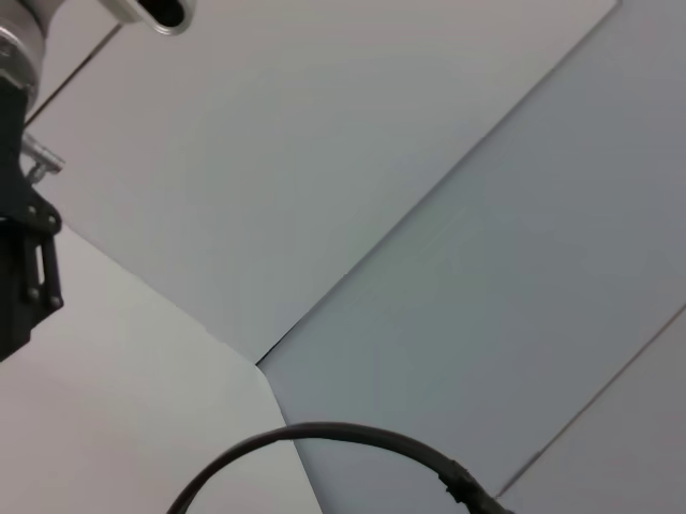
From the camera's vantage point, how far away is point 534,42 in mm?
826

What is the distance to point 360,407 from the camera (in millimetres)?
727

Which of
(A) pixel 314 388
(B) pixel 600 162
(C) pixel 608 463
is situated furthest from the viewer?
(A) pixel 314 388

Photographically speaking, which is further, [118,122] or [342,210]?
[342,210]

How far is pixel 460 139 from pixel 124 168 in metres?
0.42

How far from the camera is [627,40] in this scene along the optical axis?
78.1 cm

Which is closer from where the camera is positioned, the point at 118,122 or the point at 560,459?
the point at 560,459

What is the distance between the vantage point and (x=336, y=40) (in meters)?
0.75

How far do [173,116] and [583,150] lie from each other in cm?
46.0

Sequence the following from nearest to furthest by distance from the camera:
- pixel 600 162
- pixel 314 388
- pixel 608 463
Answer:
pixel 608 463
pixel 600 162
pixel 314 388

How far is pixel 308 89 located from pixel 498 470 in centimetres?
46.6

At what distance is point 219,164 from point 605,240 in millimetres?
434

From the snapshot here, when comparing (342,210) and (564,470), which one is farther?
(342,210)

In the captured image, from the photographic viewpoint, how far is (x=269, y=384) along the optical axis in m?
0.86

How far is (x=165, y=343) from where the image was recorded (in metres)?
0.69

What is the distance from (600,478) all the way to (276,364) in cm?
47.0

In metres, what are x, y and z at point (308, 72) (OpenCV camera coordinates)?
(-0.049, -0.217, 0.756)

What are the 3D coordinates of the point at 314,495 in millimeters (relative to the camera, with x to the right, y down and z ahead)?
(-37, 250, 687)

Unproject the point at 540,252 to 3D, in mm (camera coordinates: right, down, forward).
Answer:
(201, -7, 687)

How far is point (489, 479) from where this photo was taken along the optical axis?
575mm

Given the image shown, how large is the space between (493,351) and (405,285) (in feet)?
0.57

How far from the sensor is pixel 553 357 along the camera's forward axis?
0.60 m

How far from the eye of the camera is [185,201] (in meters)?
0.77
